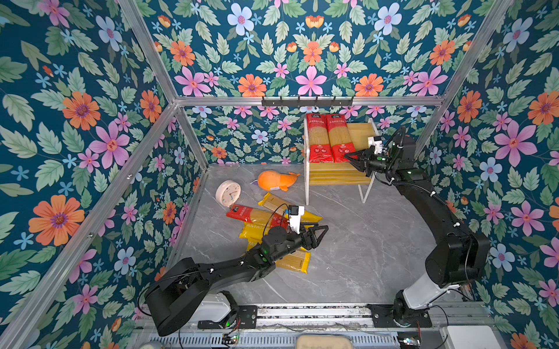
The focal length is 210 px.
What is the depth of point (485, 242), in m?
0.446
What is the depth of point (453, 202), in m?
0.931
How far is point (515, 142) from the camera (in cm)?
66.2
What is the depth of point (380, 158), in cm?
69.6
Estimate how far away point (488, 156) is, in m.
0.755
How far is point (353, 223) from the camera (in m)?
0.999
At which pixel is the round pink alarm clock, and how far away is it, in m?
(228, 192), 1.008 m
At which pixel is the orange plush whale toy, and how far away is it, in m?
(270, 180), 1.070 m
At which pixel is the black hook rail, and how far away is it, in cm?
(281, 103), 93.5 cm
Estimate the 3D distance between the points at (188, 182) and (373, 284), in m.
1.001
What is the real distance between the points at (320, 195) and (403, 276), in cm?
50.1
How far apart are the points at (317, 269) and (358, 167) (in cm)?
44.5
